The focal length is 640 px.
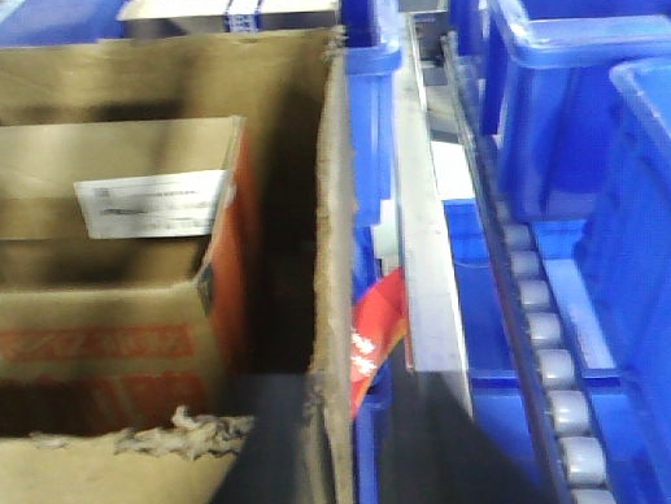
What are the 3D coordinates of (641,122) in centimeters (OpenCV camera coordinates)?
(18.6, -7.9, 38.9)

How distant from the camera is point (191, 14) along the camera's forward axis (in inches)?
26.98

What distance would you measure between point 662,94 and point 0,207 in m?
0.45

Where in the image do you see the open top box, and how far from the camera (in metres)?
[329, 212], 0.242 metres

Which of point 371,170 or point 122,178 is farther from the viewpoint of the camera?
point 371,170

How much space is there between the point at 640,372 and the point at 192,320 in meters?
0.29

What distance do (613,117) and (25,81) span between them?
0.40 meters

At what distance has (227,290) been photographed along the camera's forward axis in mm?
330

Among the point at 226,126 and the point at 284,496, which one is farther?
the point at 226,126

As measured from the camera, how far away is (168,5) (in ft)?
2.33

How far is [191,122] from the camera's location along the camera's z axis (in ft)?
1.27

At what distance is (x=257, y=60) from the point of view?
16.89 inches

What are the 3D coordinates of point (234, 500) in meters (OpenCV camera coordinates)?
(-0.012, 0.030, 0.080)

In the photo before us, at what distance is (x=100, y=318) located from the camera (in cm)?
28.4

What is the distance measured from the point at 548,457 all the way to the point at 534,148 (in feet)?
0.80

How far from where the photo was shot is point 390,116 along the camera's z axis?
52.2 cm

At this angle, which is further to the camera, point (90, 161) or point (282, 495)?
point (90, 161)

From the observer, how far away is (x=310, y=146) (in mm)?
460
